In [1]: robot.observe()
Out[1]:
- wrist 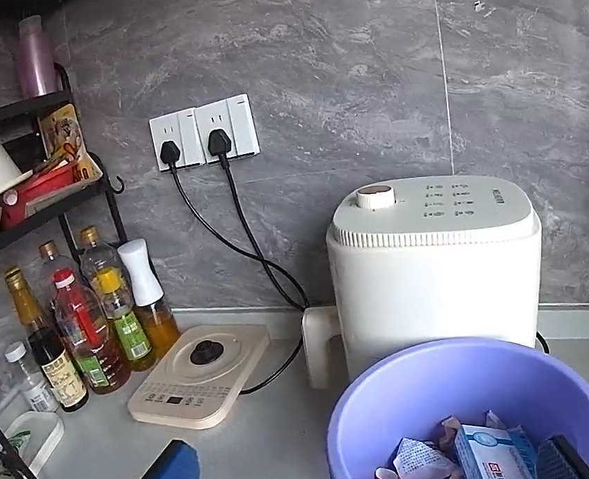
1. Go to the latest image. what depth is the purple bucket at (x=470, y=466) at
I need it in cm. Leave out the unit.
26.7
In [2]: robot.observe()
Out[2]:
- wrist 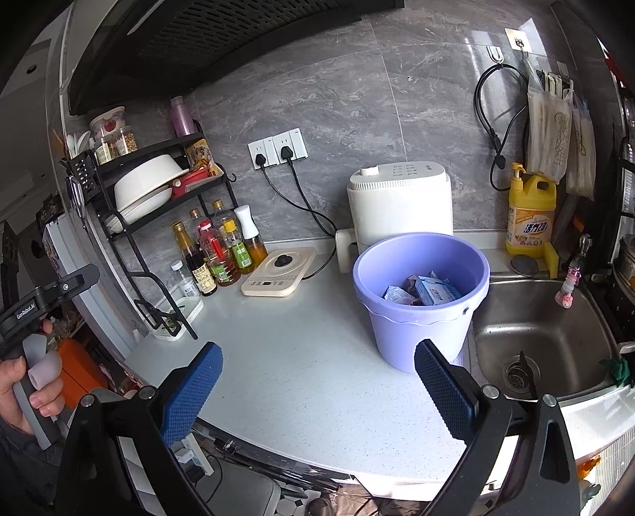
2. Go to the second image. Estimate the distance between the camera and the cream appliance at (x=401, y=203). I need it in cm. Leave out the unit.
38.4
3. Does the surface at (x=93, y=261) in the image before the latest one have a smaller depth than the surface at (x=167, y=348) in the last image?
no
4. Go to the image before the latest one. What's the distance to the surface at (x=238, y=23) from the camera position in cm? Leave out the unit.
54.2
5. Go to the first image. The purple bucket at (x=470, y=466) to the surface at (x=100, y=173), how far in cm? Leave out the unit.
68.3
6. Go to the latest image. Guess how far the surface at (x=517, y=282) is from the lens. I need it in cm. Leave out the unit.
43.7
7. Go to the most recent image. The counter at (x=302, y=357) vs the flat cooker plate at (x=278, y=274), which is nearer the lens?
counter
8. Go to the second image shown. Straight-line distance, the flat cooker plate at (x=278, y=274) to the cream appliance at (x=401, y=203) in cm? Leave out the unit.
40.4
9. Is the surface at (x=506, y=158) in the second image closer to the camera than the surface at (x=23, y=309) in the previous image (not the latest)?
yes
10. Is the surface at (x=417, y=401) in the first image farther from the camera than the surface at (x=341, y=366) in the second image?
no
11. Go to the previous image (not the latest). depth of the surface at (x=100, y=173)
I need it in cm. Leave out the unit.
67.7
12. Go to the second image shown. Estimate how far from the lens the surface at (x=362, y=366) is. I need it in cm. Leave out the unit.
39.2
